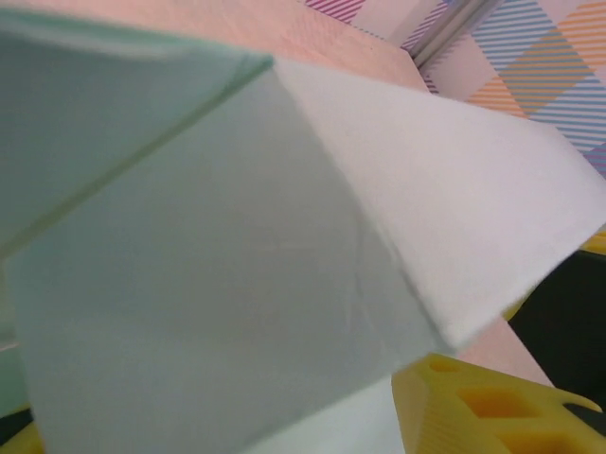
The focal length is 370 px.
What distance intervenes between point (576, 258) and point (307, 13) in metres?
0.46

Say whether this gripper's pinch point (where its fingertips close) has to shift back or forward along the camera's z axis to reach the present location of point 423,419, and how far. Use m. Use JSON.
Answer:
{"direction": "back", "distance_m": 0.021}

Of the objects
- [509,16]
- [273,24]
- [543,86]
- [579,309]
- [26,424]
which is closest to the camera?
[26,424]

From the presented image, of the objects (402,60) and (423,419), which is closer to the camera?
(423,419)

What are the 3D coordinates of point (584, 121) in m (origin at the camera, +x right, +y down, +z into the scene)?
(0.378, -0.141, 0.484)

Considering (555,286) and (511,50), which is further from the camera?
(511,50)

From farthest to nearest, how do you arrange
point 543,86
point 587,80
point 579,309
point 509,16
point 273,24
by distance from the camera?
point 509,16, point 543,86, point 587,80, point 273,24, point 579,309

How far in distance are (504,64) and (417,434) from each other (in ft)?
2.10

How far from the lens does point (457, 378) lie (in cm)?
7.3

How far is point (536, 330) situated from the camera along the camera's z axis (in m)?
0.14

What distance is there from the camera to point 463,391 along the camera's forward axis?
70 millimetres

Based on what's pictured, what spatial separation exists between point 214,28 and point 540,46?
1.526 ft

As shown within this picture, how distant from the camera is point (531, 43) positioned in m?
0.53

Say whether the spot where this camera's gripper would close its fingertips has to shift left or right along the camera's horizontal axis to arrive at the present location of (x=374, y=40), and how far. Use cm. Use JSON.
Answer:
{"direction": "right", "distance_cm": 11.5}

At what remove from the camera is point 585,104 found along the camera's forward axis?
19.04 inches

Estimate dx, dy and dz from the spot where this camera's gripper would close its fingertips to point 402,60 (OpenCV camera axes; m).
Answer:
(0.165, -0.300, 0.490)

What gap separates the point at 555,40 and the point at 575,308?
1.797 ft

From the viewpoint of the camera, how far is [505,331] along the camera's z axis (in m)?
0.37

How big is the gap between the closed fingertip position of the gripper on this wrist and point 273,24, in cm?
41.5

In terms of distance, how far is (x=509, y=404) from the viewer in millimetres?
68

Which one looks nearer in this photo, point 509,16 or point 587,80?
point 587,80

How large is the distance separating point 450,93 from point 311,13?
28.8cm

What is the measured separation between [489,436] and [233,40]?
380mm

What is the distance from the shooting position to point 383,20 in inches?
22.61

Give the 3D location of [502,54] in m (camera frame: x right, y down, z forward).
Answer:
(0.314, -0.267, 0.565)

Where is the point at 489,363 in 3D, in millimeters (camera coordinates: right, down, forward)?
(173, 122, 333)

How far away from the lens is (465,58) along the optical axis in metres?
0.61
